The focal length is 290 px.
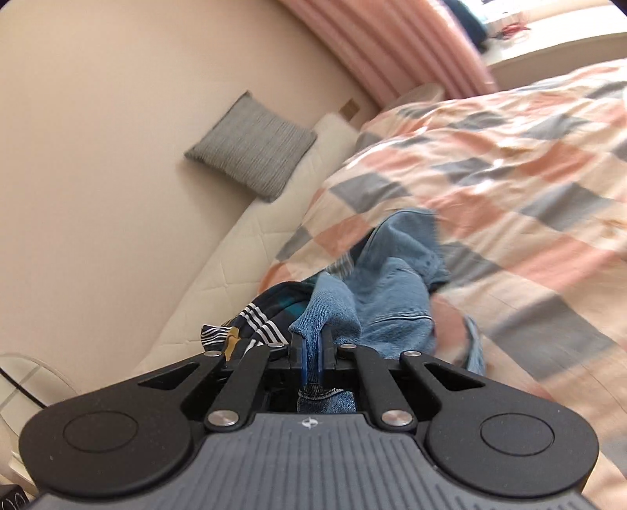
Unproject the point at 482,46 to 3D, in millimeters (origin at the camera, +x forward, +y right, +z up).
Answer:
(1110, 948, 1281)

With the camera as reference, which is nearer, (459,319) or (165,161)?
(459,319)

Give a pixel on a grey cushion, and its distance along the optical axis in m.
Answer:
(250,153), 0.928 m

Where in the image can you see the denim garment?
[392, 283]

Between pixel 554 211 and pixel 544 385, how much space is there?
0.940ft

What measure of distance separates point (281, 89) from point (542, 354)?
1.287 metres

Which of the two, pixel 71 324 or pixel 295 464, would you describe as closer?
pixel 295 464

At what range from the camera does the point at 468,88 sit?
3.324ft

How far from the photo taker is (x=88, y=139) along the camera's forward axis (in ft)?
2.353

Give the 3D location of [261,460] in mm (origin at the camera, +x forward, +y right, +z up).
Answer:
(46, -10, -36)

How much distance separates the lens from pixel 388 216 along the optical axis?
54.9 cm

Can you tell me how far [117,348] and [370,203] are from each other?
0.897 metres

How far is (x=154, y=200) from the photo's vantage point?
871mm

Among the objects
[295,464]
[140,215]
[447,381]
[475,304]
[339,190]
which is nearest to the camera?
[295,464]

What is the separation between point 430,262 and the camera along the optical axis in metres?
0.502

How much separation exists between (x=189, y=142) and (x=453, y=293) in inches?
38.40

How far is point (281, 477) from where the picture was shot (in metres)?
0.042

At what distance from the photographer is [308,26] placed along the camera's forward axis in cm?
116.1

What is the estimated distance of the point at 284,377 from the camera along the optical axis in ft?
0.304
